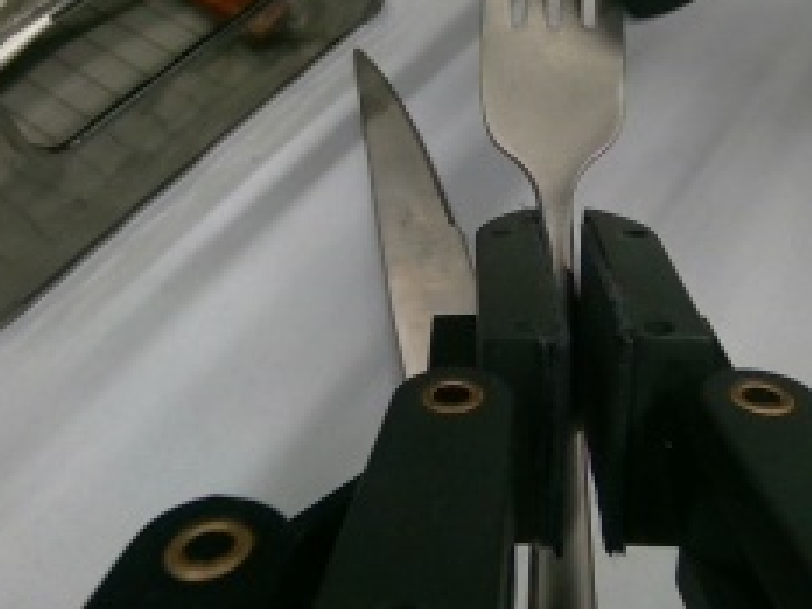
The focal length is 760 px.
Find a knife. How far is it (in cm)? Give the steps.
Location: (425, 246)
Edges: (375, 215), (444, 203)
Span in pixels = sqrt((444 - 375)^2 + (215 - 203)^2) = 70 px
Physical span: about 1.7 cm
Depth = focal length * physical span / span in pixels = 760 * 1.7 / 70 = 18.5 cm
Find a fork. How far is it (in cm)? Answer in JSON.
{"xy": [551, 47], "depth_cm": 13.5}
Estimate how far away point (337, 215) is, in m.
0.191
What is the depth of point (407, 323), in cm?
17.3
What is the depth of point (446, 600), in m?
0.048
